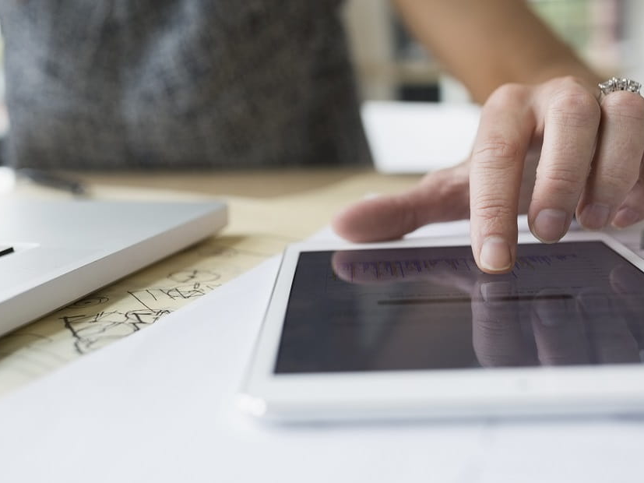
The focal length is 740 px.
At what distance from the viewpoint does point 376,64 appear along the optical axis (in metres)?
2.63

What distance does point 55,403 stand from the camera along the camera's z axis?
25 centimetres

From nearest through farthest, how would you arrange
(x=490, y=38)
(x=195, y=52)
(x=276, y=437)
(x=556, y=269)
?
(x=276, y=437) → (x=556, y=269) → (x=490, y=38) → (x=195, y=52)

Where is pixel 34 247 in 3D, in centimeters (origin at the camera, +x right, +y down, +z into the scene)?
(-16, 0, 40)

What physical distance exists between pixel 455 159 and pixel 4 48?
811mm

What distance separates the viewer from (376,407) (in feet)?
0.76

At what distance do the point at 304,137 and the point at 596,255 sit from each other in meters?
0.57

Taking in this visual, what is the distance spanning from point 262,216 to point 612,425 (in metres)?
0.40

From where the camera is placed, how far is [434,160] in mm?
1470

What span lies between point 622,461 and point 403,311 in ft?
0.37

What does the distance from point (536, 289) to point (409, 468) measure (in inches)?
5.8

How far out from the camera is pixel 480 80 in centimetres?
69

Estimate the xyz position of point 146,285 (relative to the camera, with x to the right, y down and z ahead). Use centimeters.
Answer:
(-10, 2, 41)

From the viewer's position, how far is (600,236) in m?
0.44

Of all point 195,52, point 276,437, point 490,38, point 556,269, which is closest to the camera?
point 276,437

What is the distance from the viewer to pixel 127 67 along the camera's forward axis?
31.7 inches

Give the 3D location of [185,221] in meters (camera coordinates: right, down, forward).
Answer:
(-0.09, -0.01, 0.47)

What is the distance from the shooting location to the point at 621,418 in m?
0.23

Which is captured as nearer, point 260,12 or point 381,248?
point 381,248

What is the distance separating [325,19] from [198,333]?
0.64m

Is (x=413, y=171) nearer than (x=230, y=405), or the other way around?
(x=230, y=405)

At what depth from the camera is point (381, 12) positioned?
290 cm
